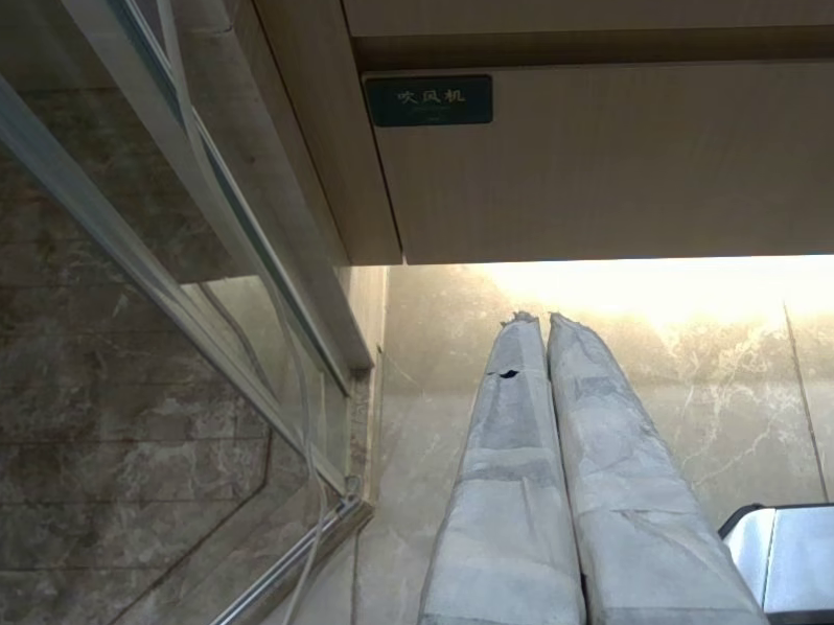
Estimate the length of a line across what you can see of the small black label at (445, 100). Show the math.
Actual size: about 9.3 cm
Opposite edges: (367, 103), (491, 99)
Apparent size = sqrt((491 - 367)^2 + (103 - 99)^2) = 124 px
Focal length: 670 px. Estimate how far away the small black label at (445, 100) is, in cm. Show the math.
Depth = focal length * actual size / apparent size = 670 * 9.3 / 124 = 50.3 cm
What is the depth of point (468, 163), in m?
0.568
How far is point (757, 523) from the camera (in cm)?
54.5
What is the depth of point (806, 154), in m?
0.573
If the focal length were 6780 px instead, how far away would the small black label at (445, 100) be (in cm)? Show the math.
Depth = focal length * actual size / apparent size = 6780 * 9.3 / 124 = 508.5 cm
